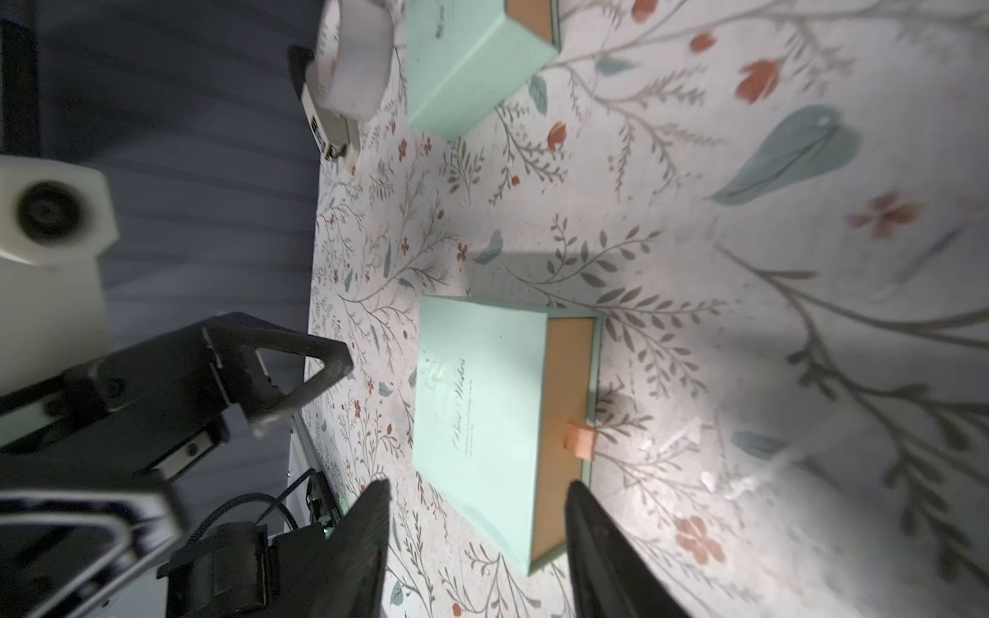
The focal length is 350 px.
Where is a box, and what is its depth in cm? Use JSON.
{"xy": [477, 407], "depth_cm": 15.0}
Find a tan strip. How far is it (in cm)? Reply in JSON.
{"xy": [568, 384], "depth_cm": 13.4}
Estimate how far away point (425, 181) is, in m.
0.265
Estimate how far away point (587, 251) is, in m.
0.151
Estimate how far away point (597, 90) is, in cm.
14.8
